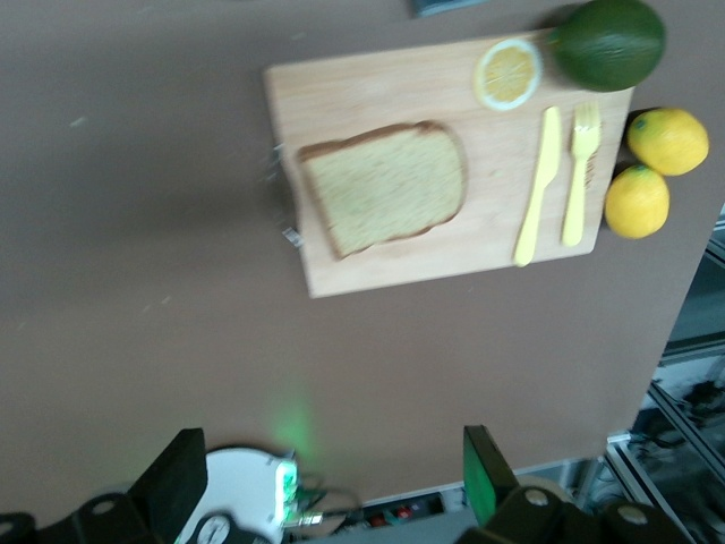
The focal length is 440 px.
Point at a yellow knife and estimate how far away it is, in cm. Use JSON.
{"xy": [549, 147], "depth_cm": 42.5}
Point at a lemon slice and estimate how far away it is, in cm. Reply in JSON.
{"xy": [506, 74], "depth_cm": 37.9}
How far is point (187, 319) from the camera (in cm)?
49.3
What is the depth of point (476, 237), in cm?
47.6
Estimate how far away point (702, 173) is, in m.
0.478
